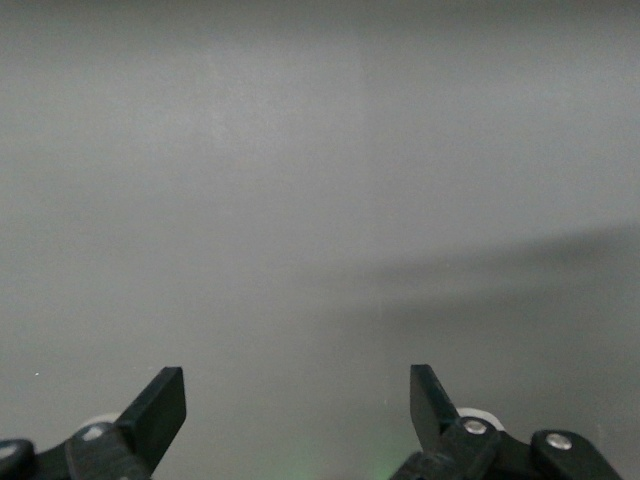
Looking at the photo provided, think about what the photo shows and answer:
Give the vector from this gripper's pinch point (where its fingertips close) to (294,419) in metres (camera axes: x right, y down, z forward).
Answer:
(-0.038, 0.232, 0.485)

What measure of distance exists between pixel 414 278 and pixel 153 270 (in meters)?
0.405

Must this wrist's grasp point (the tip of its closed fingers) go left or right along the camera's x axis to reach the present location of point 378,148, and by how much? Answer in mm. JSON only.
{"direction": "right", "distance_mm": 91}

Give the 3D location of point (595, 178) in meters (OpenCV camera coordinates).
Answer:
(0.405, -0.098, 0.571)

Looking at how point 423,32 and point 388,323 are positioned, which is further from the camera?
point 388,323

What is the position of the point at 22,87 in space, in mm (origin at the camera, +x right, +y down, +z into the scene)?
(-429, -224, 549)

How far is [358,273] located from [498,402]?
32.5cm

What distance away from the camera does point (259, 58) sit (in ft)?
1.773

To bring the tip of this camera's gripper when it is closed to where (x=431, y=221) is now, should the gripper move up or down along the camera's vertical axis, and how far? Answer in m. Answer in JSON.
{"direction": "up", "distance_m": 0.097}

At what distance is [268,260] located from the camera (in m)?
0.597

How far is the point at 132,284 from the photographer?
60.5cm

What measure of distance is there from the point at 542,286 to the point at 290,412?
1.492ft

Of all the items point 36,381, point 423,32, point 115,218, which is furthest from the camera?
point 36,381

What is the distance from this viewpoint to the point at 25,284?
60.4cm

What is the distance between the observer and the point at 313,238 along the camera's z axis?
58.9 cm

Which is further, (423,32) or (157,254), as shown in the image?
(157,254)

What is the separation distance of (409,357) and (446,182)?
0.283 m

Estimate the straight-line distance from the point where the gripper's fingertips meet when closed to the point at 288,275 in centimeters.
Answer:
43.9

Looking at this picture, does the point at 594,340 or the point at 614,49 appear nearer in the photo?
the point at 614,49

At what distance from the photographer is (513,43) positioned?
0.536m

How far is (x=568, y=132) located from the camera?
21.99 inches

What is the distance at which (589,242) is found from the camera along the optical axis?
589mm

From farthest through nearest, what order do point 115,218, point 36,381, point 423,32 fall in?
point 36,381, point 115,218, point 423,32

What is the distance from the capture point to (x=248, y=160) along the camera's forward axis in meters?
0.568

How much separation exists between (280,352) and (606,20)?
673 millimetres

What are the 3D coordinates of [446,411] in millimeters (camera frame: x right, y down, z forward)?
(37, 50, 116)

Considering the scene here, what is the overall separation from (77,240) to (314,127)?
401 mm
